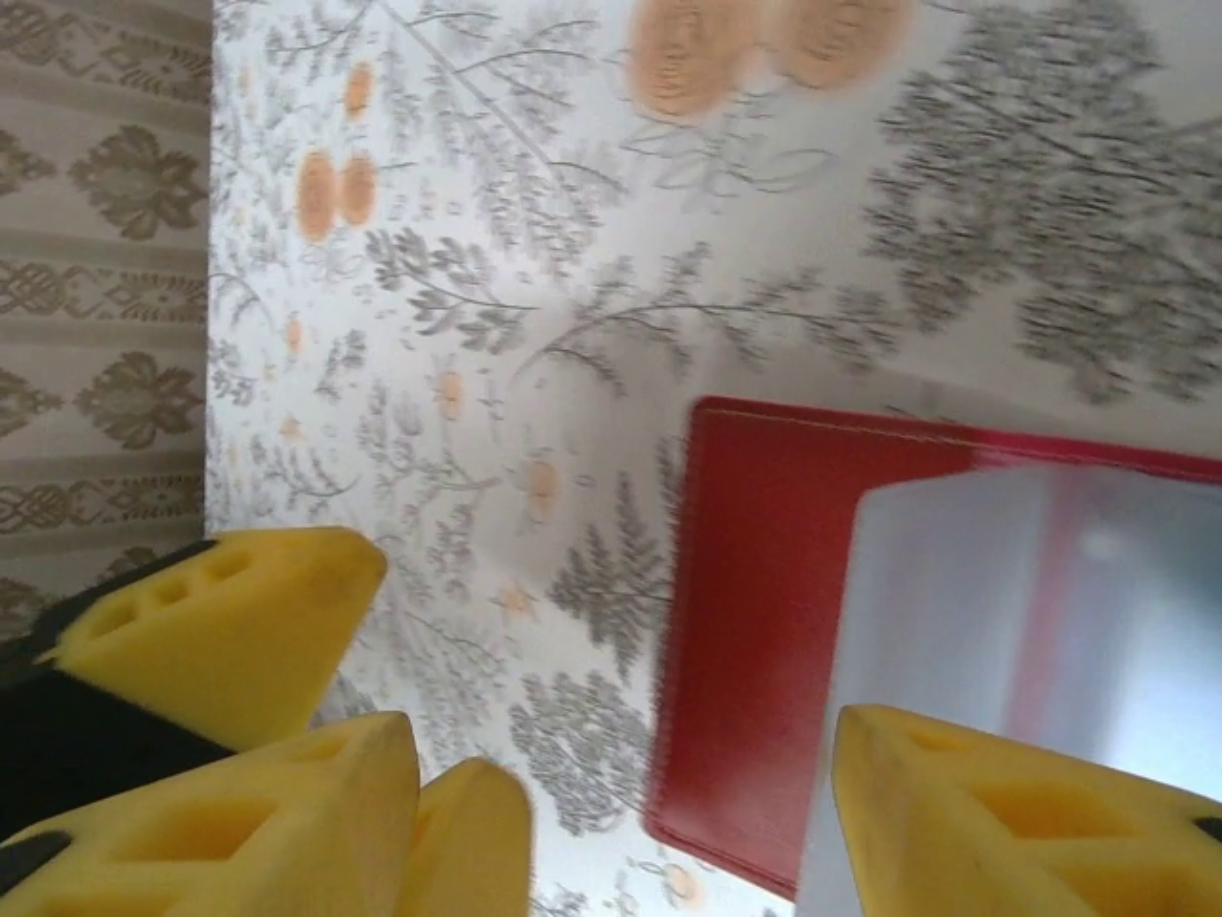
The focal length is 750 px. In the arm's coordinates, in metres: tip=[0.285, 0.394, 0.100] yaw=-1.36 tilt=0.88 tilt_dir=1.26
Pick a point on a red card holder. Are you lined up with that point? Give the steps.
Red card holder: pixel (778, 476)
Spot straight below the gripper: (904, 622)
Error right in the picture ≈ -0.026 m
Error up in the picture ≈ 0.028 m
Picture right, in the arm's axes = (cos(yaw), sin(yaw)) = (cos(-1.36), sin(-1.36)) = (0.209, -0.978)
Picture up, in the arm's axes = (-sin(yaw), cos(yaw)) = (0.978, 0.209)
Move = error right * picture right + error up * picture up = -0.026 * (0.209, -0.978) + 0.028 * (0.978, 0.209) = (0.022, 0.031) m
Target = tip + move = (0.285, 0.394) + (0.022, 0.031) = (0.307, 0.425) m
Distance to move = sqrt(0.022^2 + 0.031^2) = 0.038 m
Lined up (within 0.02 m)? 0.038 >= 0.02, so no
